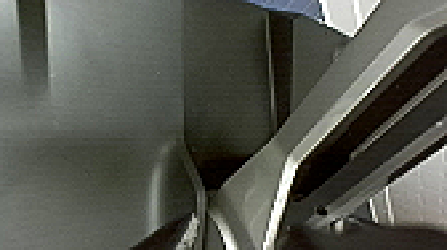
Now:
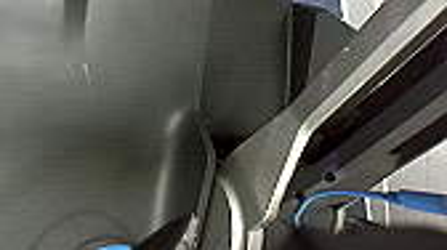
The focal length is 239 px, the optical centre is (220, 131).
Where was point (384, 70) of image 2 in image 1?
[365, 100]
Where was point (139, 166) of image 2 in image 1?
[126, 212]
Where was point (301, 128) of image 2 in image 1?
[288, 162]
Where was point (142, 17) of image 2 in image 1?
[110, 58]
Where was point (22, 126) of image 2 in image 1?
out of view
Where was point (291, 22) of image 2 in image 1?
[269, 33]
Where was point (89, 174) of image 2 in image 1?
[73, 231]
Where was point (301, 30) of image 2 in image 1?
[280, 41]
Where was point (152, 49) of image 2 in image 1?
[126, 89]
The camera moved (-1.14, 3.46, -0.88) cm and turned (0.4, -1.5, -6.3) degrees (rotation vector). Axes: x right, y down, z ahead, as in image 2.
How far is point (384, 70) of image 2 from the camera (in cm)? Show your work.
Match in image 1: (365, 100)
Lens distortion: small
Without the rotation = (365, 100) rotated by (-0.4, 1.5, 6.3) degrees = (376, 118)
Shift in y = 118 - 70 = 48 px
Pixels from centre = 118 - 131 = -13 px
Depth = (focal length · move down - pixels from centre · move ahead) / shift = (239 · 3.46 - (-13) · (-0.88)) / 48 = (826.94 - 11.44) / 48 = 815.5 / 48 = 17.0 cm
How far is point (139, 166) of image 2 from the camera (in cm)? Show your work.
Match in image 1: (126, 212)
Lens distortion: small
Without the rotation = (126, 212) rotated by (-0.4, 1.5, 6.3) degrees = (125, 203)
Shift in y = 203 - 166 = 37 px
Pixels from centre = 203 - 131 = 72 px
Depth = (focal length · move down - pixels from centre · move ahead) / shift = (239 · 3.46 - 72 · (-0.88)) / 37 = (826.94 - (-63.36)) / 37 = 890.3 / 37 = 24.1 cm
